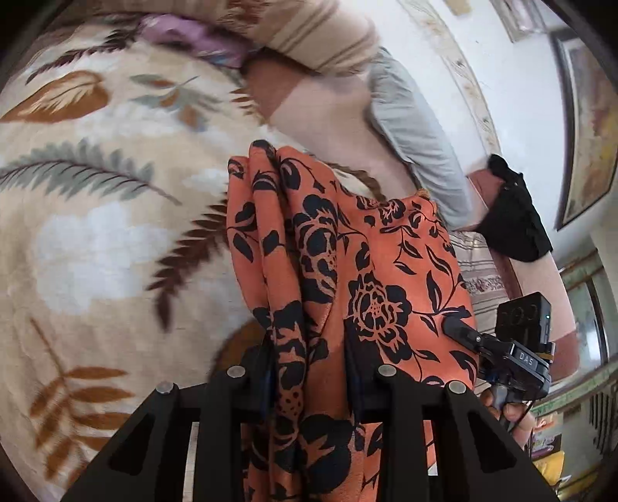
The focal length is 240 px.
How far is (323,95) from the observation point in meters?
0.382

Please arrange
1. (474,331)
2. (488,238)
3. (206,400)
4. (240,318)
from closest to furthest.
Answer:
(206,400) → (474,331) → (240,318) → (488,238)

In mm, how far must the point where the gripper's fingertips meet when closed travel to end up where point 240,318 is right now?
92

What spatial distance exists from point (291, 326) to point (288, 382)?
23mm

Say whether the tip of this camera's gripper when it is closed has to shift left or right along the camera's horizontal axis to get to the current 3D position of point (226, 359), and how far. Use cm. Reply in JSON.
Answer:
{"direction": "left", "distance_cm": 6.6}

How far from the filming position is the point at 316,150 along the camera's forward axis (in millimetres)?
459

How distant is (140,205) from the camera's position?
16.1cm

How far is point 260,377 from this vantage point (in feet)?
0.257

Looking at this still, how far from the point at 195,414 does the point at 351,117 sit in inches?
20.77

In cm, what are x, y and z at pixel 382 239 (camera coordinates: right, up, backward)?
(6.3, 2.0, -19.3)

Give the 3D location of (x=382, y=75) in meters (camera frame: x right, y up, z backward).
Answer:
(0.180, 0.461, -0.419)

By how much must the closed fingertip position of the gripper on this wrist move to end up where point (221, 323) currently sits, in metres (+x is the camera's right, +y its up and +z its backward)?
(-0.072, -0.014, -0.053)

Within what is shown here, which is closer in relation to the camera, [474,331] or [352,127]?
[474,331]

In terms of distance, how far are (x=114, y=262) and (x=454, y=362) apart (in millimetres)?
265

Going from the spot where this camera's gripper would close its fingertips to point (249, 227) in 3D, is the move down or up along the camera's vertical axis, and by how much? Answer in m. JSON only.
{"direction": "up", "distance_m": 0.054}

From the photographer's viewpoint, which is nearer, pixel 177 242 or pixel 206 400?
pixel 206 400

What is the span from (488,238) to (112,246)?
102.6 centimetres

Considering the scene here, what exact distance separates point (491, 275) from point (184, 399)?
92.0 centimetres

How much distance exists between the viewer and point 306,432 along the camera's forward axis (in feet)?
0.274

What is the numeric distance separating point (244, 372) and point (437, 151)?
1.872 feet

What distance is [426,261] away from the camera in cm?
19.4

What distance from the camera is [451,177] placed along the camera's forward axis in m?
0.511

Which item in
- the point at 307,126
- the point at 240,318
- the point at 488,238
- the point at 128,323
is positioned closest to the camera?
the point at 128,323

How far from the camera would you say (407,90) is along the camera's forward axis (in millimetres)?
364

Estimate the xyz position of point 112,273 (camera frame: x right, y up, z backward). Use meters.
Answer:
(-0.140, -0.006, -0.127)

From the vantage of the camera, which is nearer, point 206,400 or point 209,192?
point 206,400

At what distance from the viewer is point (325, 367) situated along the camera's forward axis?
3.68 inches
